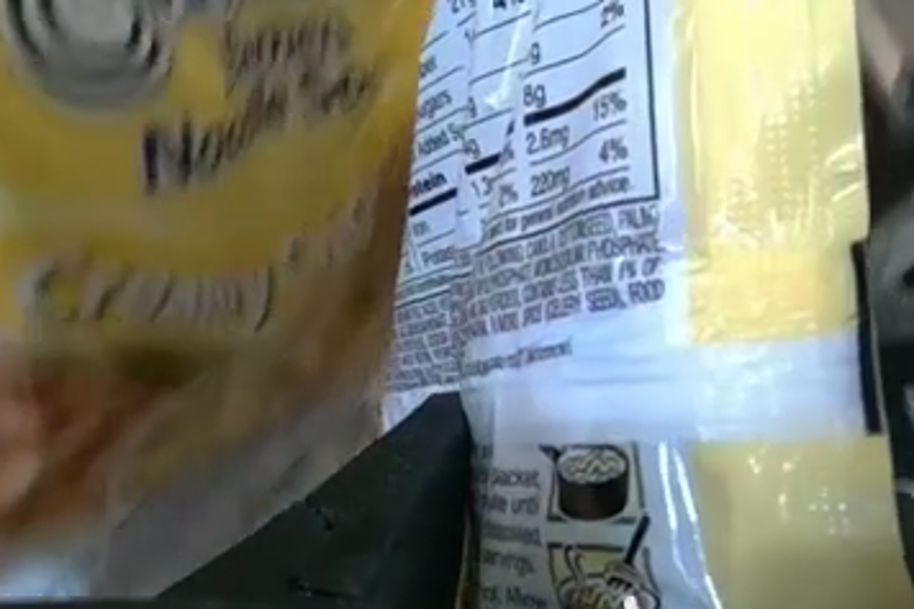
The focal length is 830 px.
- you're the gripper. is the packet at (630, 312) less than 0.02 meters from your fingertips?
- no
